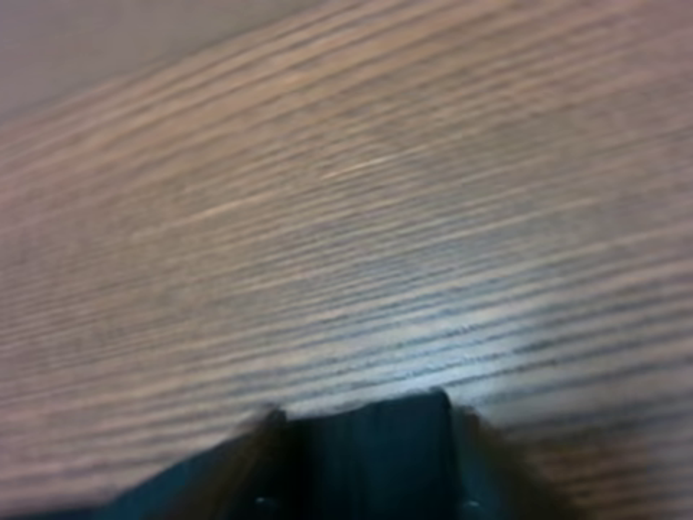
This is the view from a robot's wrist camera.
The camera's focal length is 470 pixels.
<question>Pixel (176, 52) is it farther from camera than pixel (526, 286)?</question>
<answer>Yes.</answer>
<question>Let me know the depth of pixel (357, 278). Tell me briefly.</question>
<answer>About 14.0 centimetres from the camera.</answer>
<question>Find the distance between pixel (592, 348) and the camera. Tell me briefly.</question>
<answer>Around 11.4 centimetres.</answer>
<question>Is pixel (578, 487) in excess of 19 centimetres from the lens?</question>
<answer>No.</answer>
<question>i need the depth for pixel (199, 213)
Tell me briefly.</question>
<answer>Depth: 16.7 centimetres.</answer>
